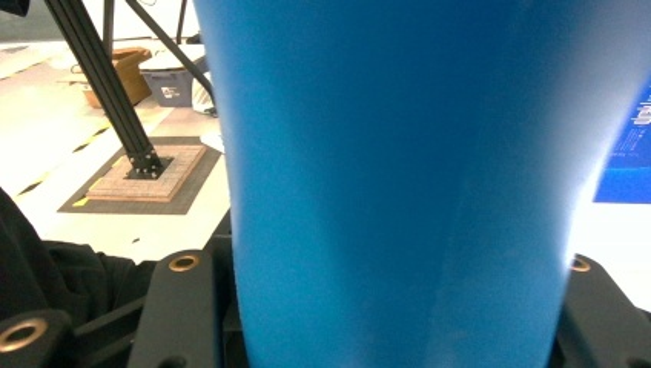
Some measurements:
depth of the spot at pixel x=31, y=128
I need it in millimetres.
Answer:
approx. 2200 millimetres
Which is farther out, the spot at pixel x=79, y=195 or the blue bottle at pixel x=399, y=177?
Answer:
the spot at pixel x=79, y=195
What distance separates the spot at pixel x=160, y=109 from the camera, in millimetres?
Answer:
approx. 2258 millimetres
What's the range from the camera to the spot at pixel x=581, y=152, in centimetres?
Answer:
approx. 4.8 centimetres
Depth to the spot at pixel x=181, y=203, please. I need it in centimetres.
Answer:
approx. 145.7 centimetres
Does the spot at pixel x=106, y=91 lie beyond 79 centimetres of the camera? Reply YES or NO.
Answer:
YES
